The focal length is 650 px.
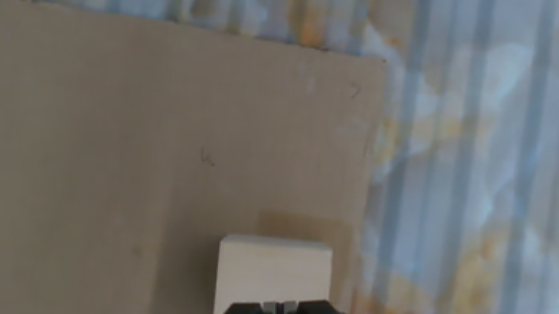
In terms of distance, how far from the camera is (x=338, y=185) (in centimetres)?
41.2

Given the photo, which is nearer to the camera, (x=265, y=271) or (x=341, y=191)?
(x=265, y=271)

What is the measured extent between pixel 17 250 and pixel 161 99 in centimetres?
12.9

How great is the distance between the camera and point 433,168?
0.42 metres

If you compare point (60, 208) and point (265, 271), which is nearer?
point (265, 271)

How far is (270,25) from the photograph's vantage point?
1.389 feet

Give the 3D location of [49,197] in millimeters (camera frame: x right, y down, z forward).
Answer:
(-144, 25, 409)

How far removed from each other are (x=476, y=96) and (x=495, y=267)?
0.363 ft

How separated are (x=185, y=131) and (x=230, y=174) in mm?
40

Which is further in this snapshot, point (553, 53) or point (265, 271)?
point (553, 53)

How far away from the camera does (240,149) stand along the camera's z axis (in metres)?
0.41

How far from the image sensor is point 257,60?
0.42 metres

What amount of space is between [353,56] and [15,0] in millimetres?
221

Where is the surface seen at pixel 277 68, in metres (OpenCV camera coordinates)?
(-0.001, -0.057, 0.417)

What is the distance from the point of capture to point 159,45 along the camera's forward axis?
41.7cm

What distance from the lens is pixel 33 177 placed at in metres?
0.41

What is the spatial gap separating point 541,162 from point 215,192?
21.1 cm

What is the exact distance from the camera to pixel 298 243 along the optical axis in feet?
1.23

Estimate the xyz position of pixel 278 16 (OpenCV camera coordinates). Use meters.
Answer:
(0.000, -0.092, 0.424)

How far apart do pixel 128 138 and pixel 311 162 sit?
0.12 m

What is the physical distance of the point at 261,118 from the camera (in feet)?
1.36
